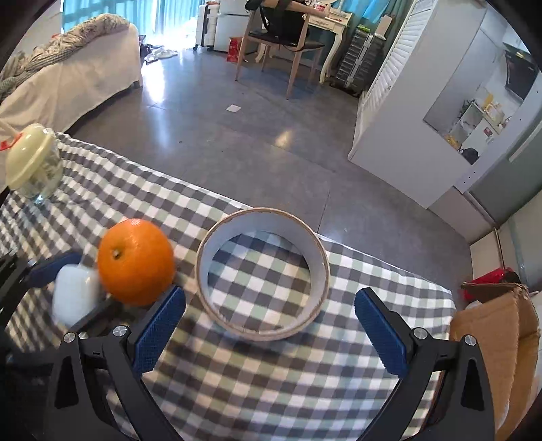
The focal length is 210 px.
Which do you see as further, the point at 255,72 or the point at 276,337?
the point at 255,72

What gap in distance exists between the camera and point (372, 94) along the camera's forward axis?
1.133 metres

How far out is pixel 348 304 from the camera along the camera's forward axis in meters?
0.142

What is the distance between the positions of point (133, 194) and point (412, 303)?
262mm

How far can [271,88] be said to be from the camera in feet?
4.385

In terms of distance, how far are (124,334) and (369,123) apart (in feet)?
3.651

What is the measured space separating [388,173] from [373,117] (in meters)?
0.344

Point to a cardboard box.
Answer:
[494,339]

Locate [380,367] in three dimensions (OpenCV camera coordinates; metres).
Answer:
(0.086, 0.110, 0.121)

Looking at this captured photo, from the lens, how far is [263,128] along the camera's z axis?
105.4 centimetres

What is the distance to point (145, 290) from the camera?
9.8cm

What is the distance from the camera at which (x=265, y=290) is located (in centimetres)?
14.1

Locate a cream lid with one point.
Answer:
[32, 166]

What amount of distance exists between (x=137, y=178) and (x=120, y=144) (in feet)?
3.383

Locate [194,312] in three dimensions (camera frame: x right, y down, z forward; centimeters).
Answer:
(-5.2, 5.7, 12.6)

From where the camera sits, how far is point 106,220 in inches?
5.42

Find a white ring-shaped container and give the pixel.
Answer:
(264, 275)

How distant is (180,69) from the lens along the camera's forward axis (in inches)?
53.43

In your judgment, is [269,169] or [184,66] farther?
[184,66]

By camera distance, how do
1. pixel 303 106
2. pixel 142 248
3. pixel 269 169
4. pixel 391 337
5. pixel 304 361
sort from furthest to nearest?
pixel 303 106 → pixel 269 169 → pixel 304 361 → pixel 142 248 → pixel 391 337

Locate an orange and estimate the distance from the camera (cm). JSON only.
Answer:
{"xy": [136, 261], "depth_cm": 9.5}
